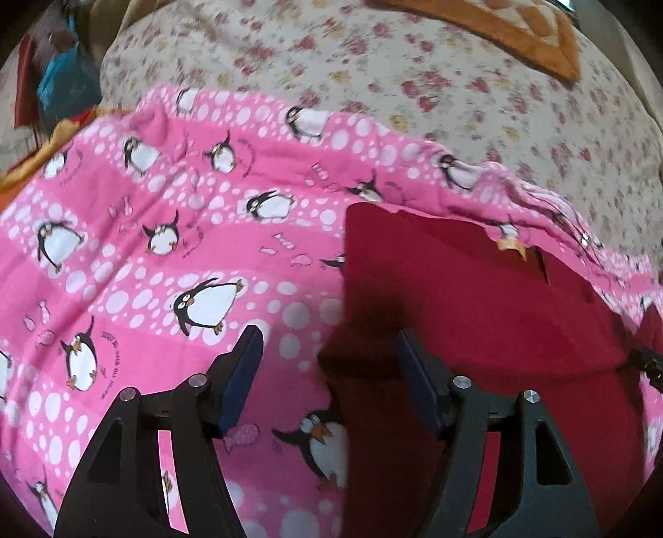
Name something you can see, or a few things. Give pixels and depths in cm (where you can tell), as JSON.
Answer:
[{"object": "pink penguin-print blanket", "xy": [166, 231], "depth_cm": 21.4}, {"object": "tan label", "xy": [511, 244], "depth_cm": 25.7}, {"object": "orange patterned cloth", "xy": [517, 33]}, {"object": "dark red small garment", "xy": [476, 315], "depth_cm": 16.9}]

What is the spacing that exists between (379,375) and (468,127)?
1.055 feet

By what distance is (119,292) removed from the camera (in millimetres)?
162

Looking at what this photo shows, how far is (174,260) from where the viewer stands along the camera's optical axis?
19.8 centimetres

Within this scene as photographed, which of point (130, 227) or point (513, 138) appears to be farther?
point (513, 138)

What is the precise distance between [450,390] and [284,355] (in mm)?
97

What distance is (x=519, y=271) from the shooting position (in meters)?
0.231

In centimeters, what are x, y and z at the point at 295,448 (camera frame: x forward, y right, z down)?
(10.5, -1.6, 8.9)

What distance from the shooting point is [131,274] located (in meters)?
0.177

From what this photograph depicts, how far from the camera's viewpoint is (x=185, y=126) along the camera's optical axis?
0.269 m

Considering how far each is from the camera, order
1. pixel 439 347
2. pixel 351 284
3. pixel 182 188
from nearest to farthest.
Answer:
1. pixel 439 347
2. pixel 351 284
3. pixel 182 188

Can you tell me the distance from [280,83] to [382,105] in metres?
0.143

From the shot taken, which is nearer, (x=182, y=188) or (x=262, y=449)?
(x=262, y=449)

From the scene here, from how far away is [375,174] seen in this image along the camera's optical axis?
0.277 metres

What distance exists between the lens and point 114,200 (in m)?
0.187

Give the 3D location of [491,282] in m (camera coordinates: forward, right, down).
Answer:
(0.201, 0.151, 0.010)

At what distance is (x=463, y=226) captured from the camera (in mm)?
257

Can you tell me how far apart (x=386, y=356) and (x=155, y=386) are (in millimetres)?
137
